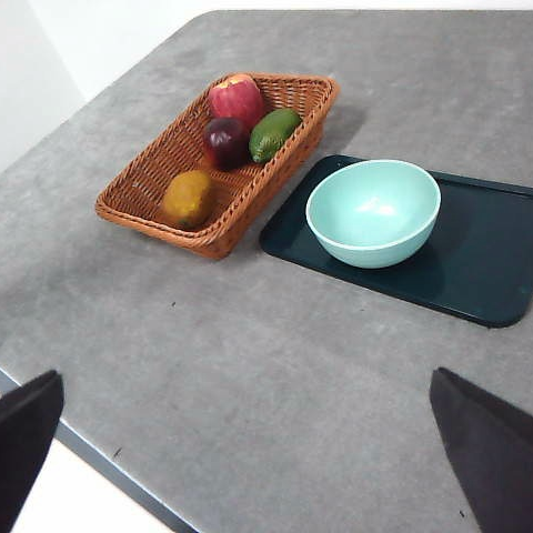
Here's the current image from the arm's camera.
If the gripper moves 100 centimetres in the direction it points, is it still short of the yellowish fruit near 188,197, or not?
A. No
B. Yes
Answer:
A. No
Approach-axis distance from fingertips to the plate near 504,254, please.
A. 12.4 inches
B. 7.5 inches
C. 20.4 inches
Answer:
A. 12.4 inches
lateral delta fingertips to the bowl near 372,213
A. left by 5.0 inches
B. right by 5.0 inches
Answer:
B. right by 5.0 inches
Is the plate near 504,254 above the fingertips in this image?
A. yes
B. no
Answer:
A. yes
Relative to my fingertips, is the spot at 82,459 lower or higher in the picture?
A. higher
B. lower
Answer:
B. lower
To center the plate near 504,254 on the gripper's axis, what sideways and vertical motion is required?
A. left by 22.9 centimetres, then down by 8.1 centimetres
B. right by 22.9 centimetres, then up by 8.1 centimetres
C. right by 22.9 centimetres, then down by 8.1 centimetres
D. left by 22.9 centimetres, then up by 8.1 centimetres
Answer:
C. right by 22.9 centimetres, then down by 8.1 centimetres
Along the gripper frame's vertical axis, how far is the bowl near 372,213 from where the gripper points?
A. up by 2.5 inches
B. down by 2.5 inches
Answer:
B. down by 2.5 inches
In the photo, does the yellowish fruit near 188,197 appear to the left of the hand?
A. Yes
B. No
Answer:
A. Yes
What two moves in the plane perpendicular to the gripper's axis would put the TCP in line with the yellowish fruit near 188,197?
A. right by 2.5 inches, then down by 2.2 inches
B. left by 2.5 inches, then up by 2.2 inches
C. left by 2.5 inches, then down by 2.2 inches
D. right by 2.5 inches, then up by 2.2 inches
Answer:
C. left by 2.5 inches, then down by 2.2 inches
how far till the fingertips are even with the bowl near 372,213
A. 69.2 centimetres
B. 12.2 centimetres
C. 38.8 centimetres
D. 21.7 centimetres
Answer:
C. 38.8 centimetres
